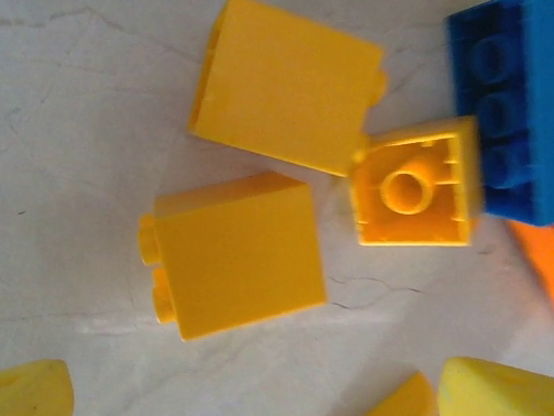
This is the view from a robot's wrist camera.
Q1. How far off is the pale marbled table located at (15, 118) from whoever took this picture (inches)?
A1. 4.4 inches.

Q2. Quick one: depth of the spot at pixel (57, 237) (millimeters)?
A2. 120 millimeters.

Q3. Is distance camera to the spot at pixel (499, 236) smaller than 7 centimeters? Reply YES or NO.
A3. NO.

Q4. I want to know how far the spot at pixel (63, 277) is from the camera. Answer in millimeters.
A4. 122 millimeters.

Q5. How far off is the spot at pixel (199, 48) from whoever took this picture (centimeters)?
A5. 12.2 centimeters.

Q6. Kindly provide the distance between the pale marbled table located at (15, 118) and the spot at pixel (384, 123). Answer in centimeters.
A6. 10.8 centimeters.

